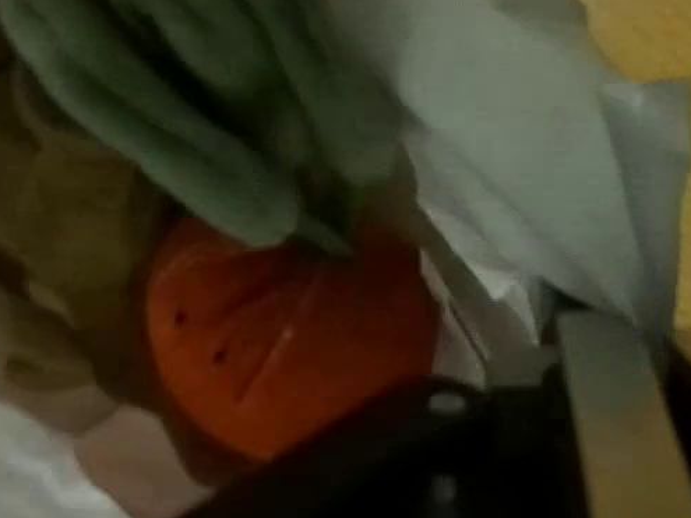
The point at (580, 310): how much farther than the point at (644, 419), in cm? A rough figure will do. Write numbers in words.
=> Four centimetres.
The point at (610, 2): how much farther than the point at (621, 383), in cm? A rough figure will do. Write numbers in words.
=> Twenty centimetres.
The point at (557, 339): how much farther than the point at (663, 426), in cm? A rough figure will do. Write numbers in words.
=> Three centimetres.
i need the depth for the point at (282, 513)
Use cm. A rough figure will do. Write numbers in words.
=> Ten centimetres.
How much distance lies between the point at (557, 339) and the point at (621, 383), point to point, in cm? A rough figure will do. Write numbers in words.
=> Two centimetres.
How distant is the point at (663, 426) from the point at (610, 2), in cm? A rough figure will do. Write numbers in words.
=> Twenty-four centimetres.
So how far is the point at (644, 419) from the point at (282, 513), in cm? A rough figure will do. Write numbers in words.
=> Four centimetres.
